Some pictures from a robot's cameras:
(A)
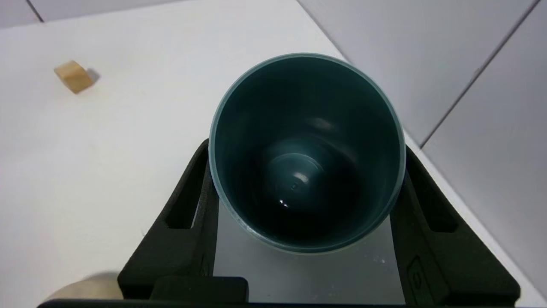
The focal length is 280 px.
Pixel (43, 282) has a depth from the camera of 23.0 cm.
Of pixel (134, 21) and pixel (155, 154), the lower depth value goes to pixel (155, 154).
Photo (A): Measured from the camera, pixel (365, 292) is 25.1 cm away.
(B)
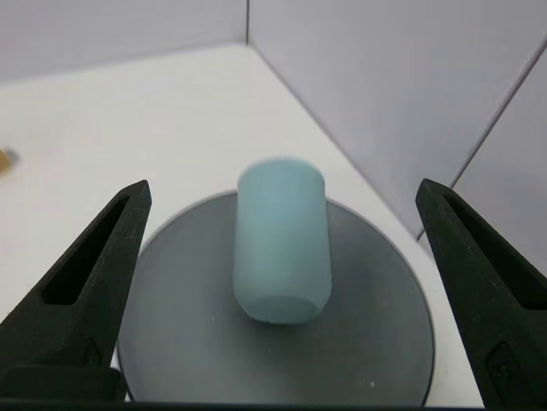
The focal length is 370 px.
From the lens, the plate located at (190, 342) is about 28.9 cm away.
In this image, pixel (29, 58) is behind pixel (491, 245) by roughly 39.6 cm.
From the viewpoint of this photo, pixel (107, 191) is 40.4 cm away.
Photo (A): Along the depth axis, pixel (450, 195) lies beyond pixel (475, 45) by 6.9 cm.
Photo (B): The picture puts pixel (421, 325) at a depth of 31.9 cm.
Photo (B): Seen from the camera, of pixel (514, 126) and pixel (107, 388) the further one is pixel (514, 126).
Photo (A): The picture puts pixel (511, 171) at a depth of 26.1 cm.
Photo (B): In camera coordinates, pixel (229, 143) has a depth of 50.3 cm.
